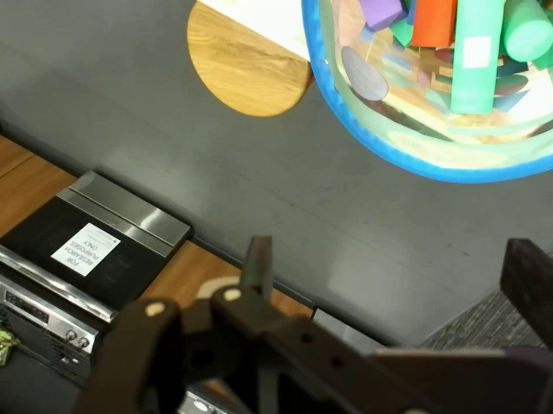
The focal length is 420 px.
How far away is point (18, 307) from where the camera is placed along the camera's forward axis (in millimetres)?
2174

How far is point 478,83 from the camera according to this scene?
1.212ft

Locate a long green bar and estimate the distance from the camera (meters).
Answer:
(473,62), 0.365 meters

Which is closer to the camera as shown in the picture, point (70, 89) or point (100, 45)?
point (100, 45)

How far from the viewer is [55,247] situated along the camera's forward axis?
233.6 centimetres

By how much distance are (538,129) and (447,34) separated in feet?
0.386

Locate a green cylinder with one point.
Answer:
[529,31]

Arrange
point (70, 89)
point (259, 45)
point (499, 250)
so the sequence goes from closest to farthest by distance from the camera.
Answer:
1. point (259, 45)
2. point (499, 250)
3. point (70, 89)

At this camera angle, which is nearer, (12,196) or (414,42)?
(414,42)

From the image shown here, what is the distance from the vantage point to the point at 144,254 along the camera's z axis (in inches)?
95.73

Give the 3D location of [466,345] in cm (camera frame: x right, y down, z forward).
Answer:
(109.6, 80.5, 235.8)

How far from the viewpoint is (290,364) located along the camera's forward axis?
0.277 feet

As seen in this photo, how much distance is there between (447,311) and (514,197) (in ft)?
2.786

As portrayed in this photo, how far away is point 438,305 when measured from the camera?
224.9 centimetres

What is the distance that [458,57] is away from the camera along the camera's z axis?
36.8 centimetres

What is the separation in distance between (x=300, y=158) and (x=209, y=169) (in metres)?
0.561

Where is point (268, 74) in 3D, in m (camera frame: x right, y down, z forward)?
(-0.019, -0.324, 1.036)

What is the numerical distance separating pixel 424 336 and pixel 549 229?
1.051 m

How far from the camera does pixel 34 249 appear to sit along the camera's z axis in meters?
2.306
